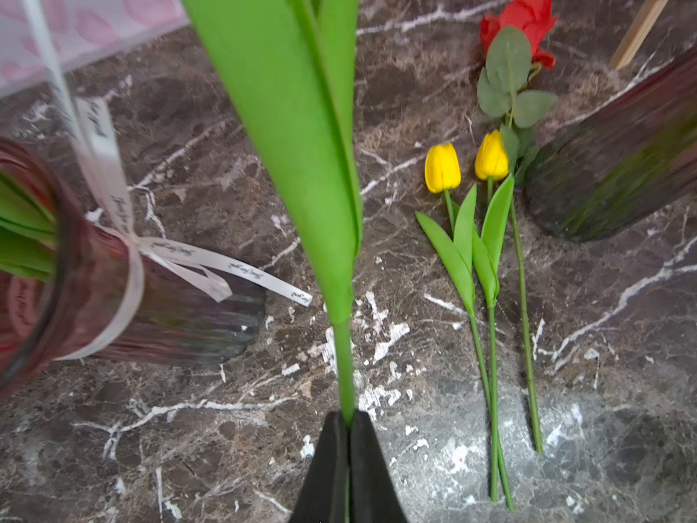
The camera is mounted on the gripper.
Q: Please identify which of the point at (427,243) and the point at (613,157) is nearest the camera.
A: the point at (613,157)
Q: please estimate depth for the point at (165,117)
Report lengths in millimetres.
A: approximately 356 millimeters
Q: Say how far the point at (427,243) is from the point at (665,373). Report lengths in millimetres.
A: approximately 249 millimeters
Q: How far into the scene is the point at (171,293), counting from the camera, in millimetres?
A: approximately 173 millimeters
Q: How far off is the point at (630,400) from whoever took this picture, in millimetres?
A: approximately 276 millimeters
